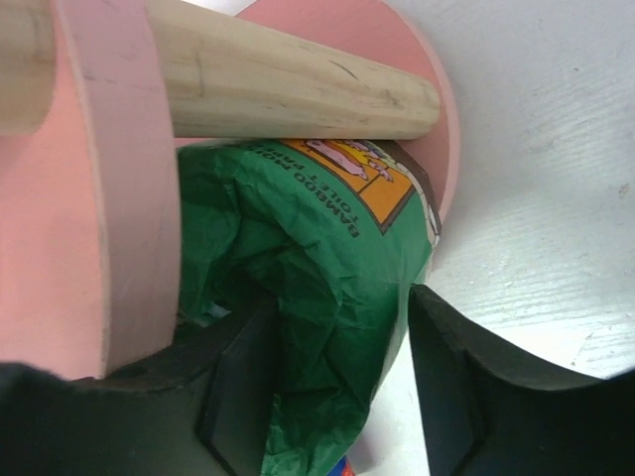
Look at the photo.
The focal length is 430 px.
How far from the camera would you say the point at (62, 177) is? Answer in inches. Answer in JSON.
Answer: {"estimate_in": 3.0}
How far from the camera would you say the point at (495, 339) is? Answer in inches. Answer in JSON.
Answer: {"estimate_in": 3.6}
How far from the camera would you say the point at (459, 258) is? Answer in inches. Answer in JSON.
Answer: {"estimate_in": 9.3}
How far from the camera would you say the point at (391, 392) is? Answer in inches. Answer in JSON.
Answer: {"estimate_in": 11.0}
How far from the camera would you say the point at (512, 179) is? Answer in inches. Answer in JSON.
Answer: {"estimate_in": 8.3}
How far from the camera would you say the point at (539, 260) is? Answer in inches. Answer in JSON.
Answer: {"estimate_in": 8.3}
